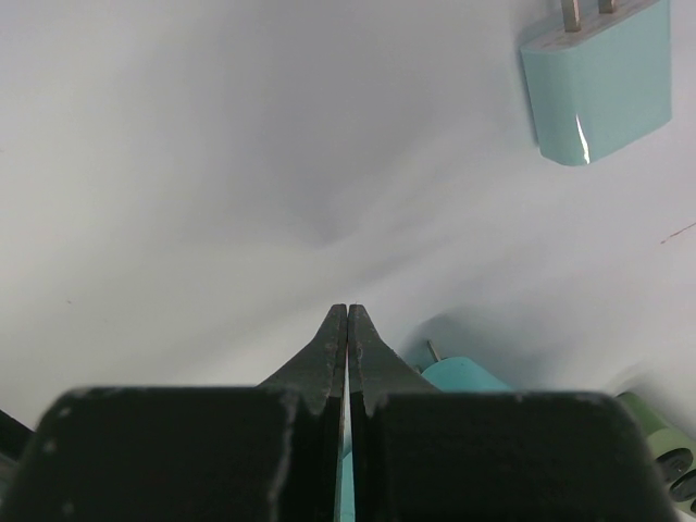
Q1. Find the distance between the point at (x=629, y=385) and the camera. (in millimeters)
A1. 267

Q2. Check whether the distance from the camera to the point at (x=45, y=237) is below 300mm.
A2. yes

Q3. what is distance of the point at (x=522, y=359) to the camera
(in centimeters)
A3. 23.0

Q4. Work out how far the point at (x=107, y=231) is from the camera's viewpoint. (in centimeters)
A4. 14.6

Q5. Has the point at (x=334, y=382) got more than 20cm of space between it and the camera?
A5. no

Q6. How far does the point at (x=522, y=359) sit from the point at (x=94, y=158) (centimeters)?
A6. 21.7

